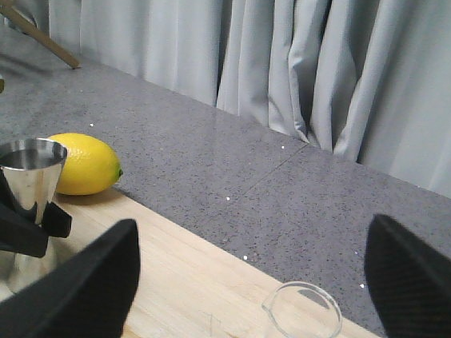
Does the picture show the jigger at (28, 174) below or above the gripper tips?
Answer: Above
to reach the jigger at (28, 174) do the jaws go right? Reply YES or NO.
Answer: NO
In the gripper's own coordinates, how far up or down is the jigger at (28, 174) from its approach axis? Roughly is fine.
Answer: Down 5 cm
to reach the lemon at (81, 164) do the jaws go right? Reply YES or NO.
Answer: NO
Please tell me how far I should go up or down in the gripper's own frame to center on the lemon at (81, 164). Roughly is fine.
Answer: Down 9 cm
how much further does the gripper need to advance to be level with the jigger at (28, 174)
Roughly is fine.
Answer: Roughly 14 cm
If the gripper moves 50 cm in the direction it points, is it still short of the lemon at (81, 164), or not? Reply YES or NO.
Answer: NO
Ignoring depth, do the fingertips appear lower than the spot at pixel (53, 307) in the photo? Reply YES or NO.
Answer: NO
